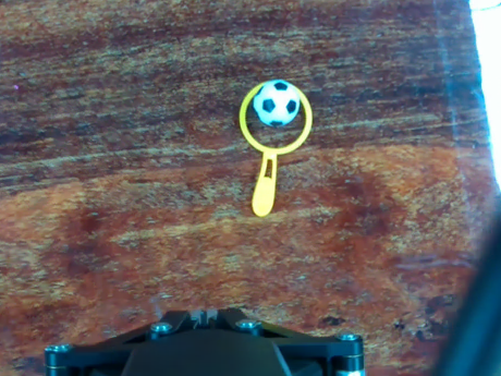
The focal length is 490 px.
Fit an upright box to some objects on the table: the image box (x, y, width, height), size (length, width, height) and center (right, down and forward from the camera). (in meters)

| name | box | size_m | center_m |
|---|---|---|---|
| small soccer ball | [253, 80, 48, 48] | [0.034, 0.033, 0.033] | [0.018, -0.063, 0.386] |

